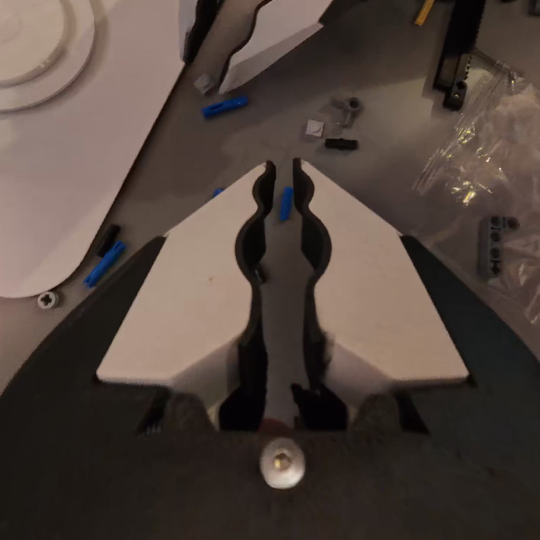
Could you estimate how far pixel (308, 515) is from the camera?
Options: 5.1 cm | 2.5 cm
5.1 cm
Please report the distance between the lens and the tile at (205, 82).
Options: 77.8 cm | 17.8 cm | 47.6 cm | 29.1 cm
17.8 cm
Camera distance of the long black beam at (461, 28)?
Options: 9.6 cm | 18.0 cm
18.0 cm
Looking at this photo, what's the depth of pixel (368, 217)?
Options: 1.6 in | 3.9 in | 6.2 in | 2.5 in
3.9 in
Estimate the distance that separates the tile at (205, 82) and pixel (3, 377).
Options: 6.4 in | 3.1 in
6.4 in
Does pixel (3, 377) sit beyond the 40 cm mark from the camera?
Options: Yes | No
No
